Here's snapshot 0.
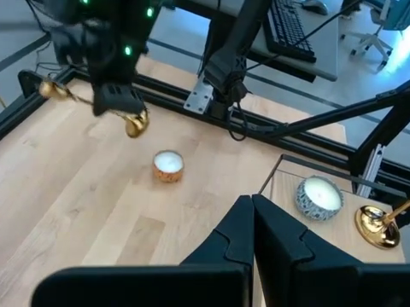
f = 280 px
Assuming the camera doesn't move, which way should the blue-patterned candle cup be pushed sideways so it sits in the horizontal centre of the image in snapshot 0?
Left.
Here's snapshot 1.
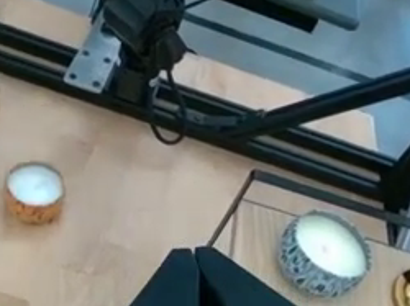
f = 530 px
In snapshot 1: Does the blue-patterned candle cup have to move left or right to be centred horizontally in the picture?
Left.
